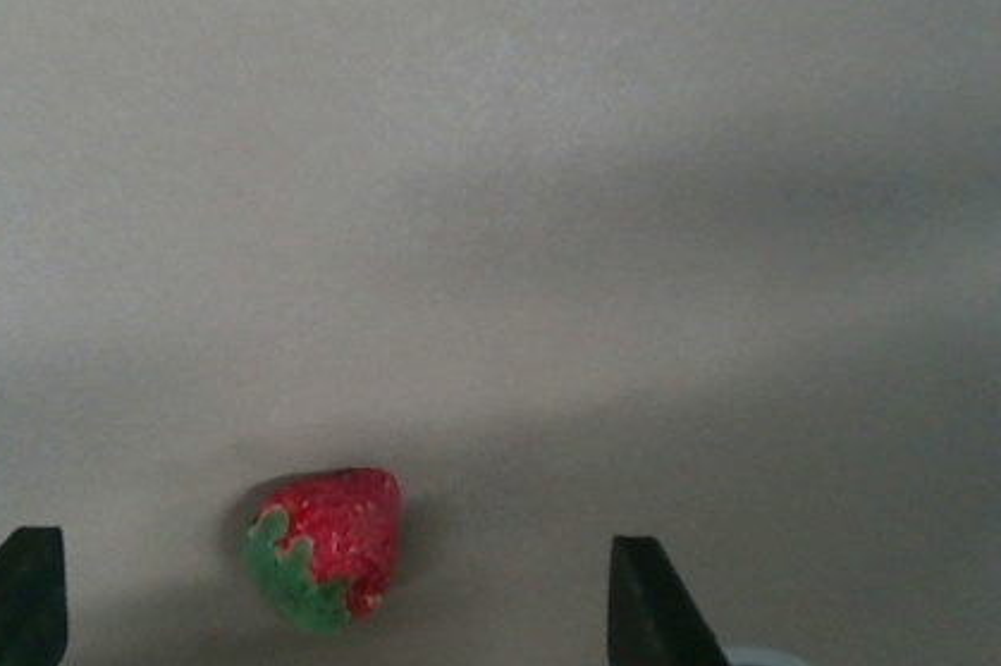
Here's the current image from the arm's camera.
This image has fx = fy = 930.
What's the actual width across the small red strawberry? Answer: It's about 3.1 cm across.
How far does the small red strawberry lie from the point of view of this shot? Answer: Depth: 18.3 cm.
